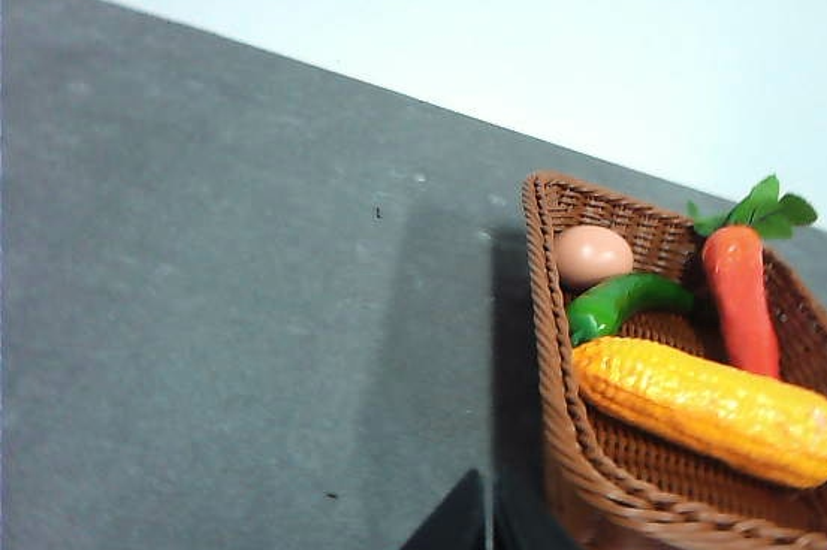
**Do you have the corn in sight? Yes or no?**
Yes

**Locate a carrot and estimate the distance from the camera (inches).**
(742,301), 16.5 inches

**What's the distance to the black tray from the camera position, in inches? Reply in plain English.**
I can't see the black tray here.

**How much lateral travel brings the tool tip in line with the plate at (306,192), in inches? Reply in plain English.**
I can't see the plate here.

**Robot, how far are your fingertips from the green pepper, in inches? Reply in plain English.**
approx 10.9 inches

